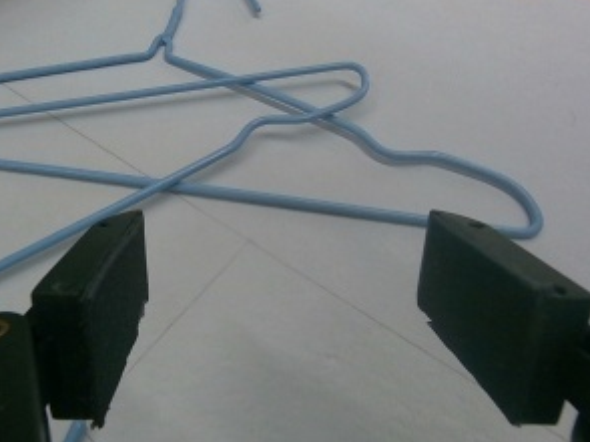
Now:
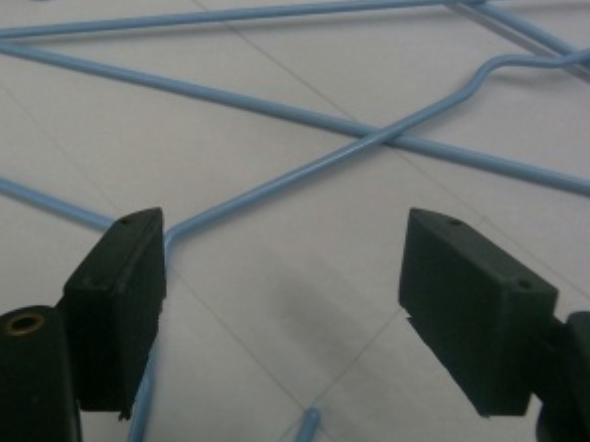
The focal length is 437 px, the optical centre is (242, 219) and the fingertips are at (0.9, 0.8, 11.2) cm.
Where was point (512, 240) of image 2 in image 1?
[273, 255]
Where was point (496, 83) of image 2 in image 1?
[264, 139]
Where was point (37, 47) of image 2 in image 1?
out of view
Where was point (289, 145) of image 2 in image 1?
[87, 201]
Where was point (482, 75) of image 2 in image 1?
[247, 131]
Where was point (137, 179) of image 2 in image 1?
out of view
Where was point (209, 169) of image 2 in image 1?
[15, 226]
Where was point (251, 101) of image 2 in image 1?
[60, 170]
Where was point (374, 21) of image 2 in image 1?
[171, 102]
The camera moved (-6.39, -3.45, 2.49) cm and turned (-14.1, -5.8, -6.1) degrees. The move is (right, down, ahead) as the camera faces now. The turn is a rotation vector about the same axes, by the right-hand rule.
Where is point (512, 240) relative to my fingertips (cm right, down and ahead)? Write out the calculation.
Match in image 1: (273, 255)
Lens distortion: small
With the camera's turn undone = (273, 255) rotated by (14.1, 5.8, 6.1) degrees = (320, 152)
Parallax in x = 320 - 512 = -192 px
Pixels from centre = 320 - 242 = 78 px
Depth = (focal length * move right - pixels from centre * move ahead) / parallax = (437 * (-6.39) - 78 * 2.49) / (-192) = (-2792.43 - 194.22) / (-192) = -2986.65 / (-192) = 15.6 cm
Right of the camera = (x - centre x) * depth / focal length = (512 - 242) * 15.6 / 437 = 9.6 cm
Down from the camera = (y - centre y) * depth / focal length = (240 - 219) * 15.6 / 437 = 0.7 cm
From the fingertips = (right, down, depth) - fingertips = (9.6, 0.7, 15.6) - (0.9, 0.8, 11.2) = (8.7, -0.1, 4.4) cm
If I closed now, would that point be between the fingertips? no
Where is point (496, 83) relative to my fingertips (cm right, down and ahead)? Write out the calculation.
Match in image 1: (264, 139)
Lens distortion: small
With the camera's turn undone = (264, 139) rotated by (14.1, 5.8, 6.1) degrees = (328, 24)
Parallax in x = 328 - 496 = -168 px
Pixels from centre = 328 - 242 = 86 px
Depth = (focal length * move right - pixels from centre * move ahead) / parallax = (437 * (-6.39) - 86 * 2.49) / (-168) = (-2792.43 - 214.14) / (-168) = -3006.57 / (-168) = 17.9 cm
Right of the camera = (x - centre x) * depth / focal length = (496 - 242) * 17.9 / 437 = 10.4 cm
Down from the camera = (y - centre y) * depth / focal length = (83 - 219) * 17.9 / 437 = -5.6 cm
From the fingertips = (right, down, depth) - fingertips = (10.4, -5.6, 17.9) - (0.9, 0.8, 11.2) = (9.5, -6.4, 6.7) cm
If I closed now, would that point be between the fingertips? no
